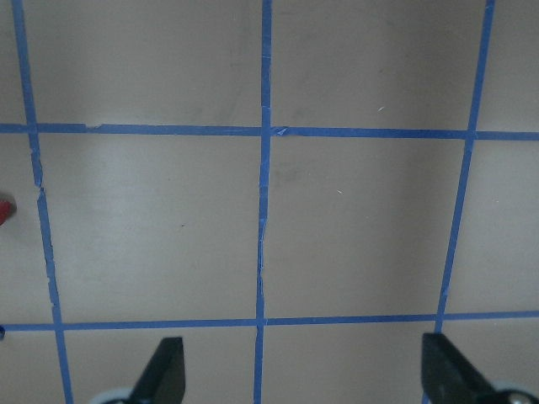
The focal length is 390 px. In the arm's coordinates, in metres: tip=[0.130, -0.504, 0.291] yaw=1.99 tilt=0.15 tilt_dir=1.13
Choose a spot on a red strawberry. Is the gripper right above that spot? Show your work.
Red strawberry: at (4, 205)
Spot straight below the gripper: (258, 199)
Offset right in the picture ~ -0.270 m
Offset up in the picture ~ 0.008 m
Picture right, in the arm's axes = (cos(yaw), sin(yaw)) = (cos(1.99), sin(1.99)) = (-0.407, 0.913)
Picture up, in the arm's axes = (-sin(yaw), cos(yaw)) = (-0.913, -0.407)
Move = offset right * picture right + offset up * picture up = -0.270 * (-0.407, 0.913) + 0.008 * (-0.913, -0.407) = (0.103, -0.250) m
Goal = tip + move = (0.130, -0.504) + (0.103, -0.250) = (0.233, -0.754) m
Length of the move = sqrt(0.103**2 + (-0.250)**2) = 0.270 m
Lined up (within 0.02 m)? 0.270 >= 0.02, so no
